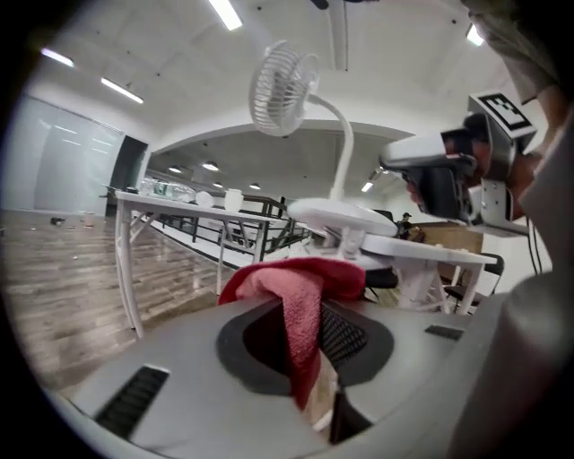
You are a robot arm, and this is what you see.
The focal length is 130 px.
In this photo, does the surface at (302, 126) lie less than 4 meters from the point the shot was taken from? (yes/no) Yes.
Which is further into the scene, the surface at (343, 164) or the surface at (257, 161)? The surface at (257, 161).
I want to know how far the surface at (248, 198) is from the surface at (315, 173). 4.52 meters.
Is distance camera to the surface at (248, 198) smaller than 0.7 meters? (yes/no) No.
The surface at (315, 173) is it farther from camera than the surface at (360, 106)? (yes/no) Yes.
